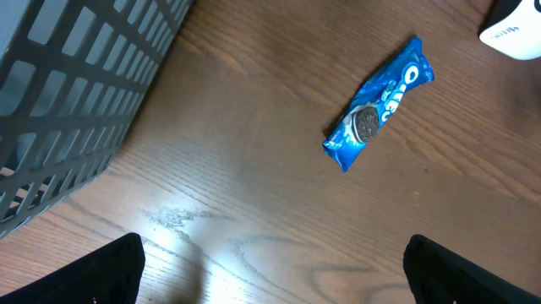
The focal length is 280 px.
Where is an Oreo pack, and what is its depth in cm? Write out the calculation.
Pixel: (407, 73)
Edges: (329, 154), (423, 55)
Apparent size = √((423 − 329)² + (154 − 55)²) = 137 px
Physical size ≈ 17.7 cm
Depth = focal length × physical size / apparent size = 280 × 17.7 / 137 = 36.2 cm
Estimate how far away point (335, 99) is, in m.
0.374
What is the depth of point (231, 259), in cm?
37.7
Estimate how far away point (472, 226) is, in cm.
41.6
